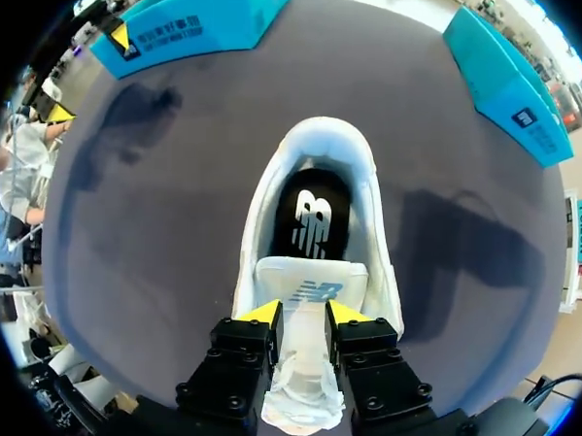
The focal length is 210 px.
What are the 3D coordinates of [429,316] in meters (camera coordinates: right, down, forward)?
(0.167, 0.119, 0.185)

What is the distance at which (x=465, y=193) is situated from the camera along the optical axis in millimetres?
203

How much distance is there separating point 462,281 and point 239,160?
316mm

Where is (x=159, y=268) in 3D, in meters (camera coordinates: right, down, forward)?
(-0.159, 0.058, 0.204)

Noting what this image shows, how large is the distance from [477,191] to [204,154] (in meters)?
0.373

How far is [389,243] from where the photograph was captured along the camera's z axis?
0.200 meters

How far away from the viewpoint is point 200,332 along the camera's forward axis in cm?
19.3

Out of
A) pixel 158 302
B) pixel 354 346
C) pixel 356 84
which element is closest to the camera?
pixel 354 346

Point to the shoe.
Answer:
(261,182)

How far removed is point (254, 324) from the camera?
0.083m

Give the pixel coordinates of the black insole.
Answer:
[310,220]

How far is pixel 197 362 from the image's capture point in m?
0.187

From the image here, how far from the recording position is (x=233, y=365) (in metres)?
0.061

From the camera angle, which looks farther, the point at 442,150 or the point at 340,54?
the point at 340,54

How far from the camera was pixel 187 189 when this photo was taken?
215 millimetres

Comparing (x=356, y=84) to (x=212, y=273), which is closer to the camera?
(x=212, y=273)

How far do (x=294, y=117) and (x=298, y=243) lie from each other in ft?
0.533

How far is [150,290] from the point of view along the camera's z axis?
201 mm

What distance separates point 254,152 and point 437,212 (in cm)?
22.8
